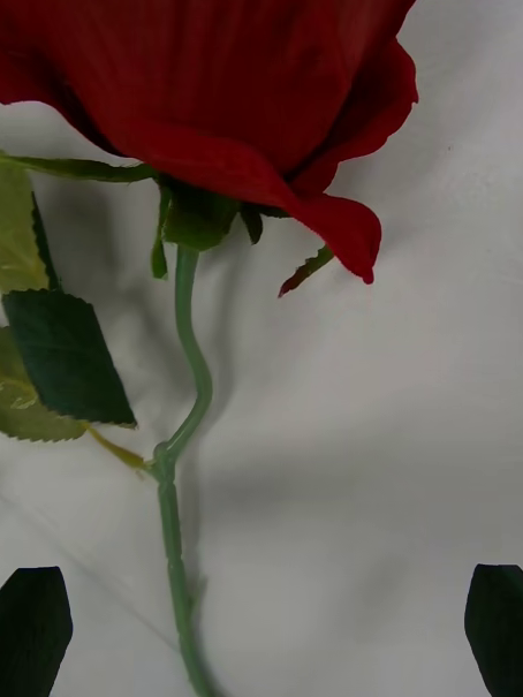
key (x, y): not visible
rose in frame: Y
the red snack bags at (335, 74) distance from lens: can't see any red snack bags
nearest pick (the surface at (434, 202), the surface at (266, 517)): the surface at (434, 202)
